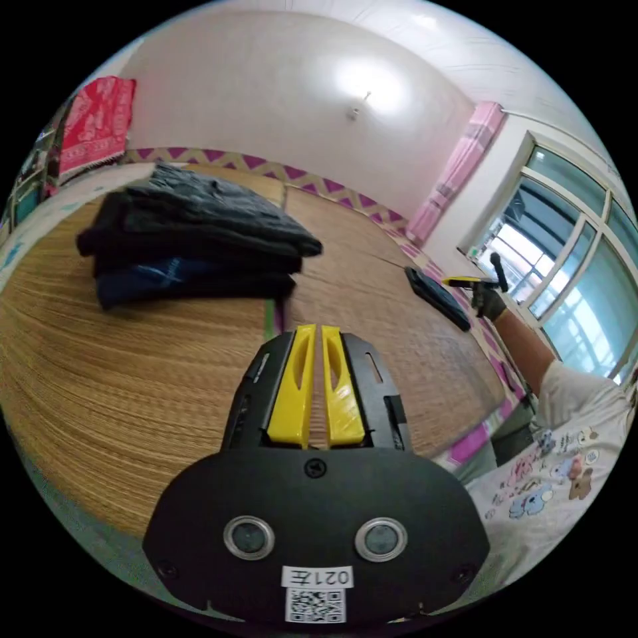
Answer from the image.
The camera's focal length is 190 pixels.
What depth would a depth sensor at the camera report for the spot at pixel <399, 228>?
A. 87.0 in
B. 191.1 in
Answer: A
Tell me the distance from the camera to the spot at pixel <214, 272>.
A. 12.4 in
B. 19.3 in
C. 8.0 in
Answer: A
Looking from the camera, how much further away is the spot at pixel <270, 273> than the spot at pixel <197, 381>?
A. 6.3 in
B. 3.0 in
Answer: A
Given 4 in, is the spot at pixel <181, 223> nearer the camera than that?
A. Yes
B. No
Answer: B
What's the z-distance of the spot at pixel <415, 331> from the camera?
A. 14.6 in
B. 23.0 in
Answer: B
